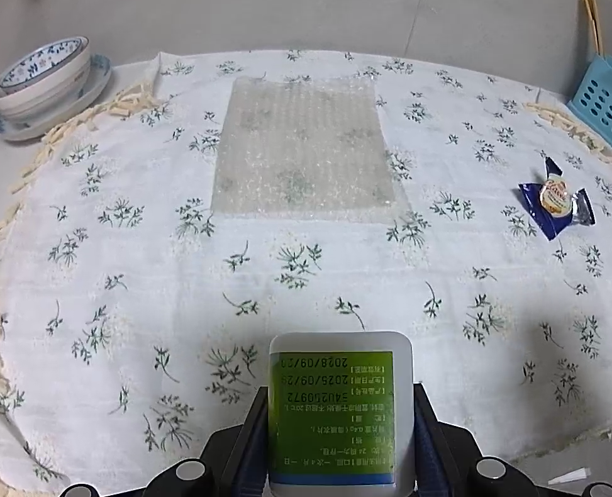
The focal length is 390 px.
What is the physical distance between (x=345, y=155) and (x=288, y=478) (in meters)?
0.346

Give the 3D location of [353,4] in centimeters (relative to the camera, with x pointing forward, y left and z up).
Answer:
(47.7, -5.8, 35.5)

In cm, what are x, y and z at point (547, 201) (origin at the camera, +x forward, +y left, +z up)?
(36.5, -26.1, 6.1)

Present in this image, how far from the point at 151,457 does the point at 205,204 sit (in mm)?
217

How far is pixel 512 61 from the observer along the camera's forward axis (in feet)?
1.748

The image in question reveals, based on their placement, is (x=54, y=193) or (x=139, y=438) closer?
(x=139, y=438)

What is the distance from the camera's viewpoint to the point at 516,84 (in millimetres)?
557

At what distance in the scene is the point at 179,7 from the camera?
18.01 inches

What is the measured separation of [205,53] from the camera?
0.525 metres

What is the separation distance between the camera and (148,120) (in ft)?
1.373

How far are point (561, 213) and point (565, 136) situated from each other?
0.222m

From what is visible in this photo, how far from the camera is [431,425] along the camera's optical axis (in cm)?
8.5

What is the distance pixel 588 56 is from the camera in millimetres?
496

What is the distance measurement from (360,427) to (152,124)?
42.8cm

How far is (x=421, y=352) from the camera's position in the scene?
27.0 cm

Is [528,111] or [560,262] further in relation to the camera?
[528,111]

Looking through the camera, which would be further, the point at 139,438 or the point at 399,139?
the point at 399,139

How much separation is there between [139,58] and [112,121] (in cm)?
16.9

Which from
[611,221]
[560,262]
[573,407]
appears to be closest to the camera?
[573,407]

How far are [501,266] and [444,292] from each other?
0.072 meters

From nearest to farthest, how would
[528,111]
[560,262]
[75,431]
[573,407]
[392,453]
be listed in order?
[392,453] < [75,431] < [573,407] < [560,262] < [528,111]

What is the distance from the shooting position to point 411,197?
1.192ft

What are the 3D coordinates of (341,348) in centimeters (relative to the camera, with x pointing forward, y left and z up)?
(9.8, -0.9, -2.6)
